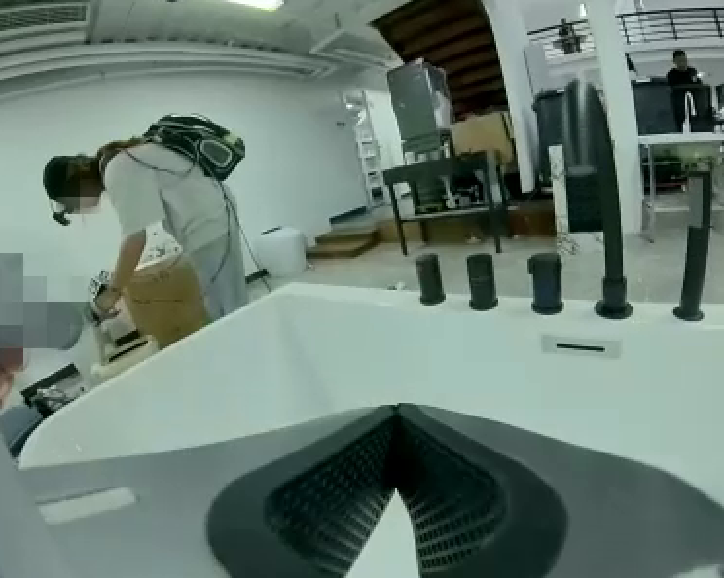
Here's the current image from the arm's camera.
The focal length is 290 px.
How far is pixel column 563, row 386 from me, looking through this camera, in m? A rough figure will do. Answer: It's 0.4m away.
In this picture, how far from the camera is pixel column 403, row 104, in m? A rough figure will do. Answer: Depth: 2.8m.
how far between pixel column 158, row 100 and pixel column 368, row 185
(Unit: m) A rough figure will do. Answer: 3.3m or so.
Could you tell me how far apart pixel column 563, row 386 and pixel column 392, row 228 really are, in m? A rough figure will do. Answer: 3.2m or so.
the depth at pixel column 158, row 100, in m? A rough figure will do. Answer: About 2.4m from the camera.
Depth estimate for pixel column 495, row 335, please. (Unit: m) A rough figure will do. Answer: Maybe 0.4m.
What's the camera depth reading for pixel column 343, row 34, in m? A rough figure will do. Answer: That's 2.9m.
